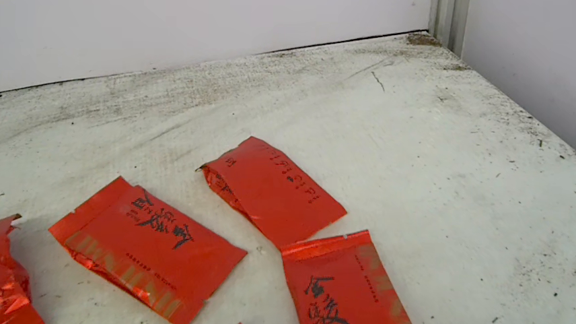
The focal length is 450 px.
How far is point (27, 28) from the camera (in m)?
0.409
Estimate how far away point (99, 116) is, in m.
0.394
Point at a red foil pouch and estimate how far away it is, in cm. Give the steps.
Location: (125, 234)
Opposite edges: (118, 286), (170, 206)
Apparent span = √((170 − 118)² + (286 − 206)²) = 95 px
Real span ≈ 5.2 cm
Depth = focal length × real span / apparent span = 450 × 5.2 / 95 = 24.6 cm
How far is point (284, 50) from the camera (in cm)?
50.6
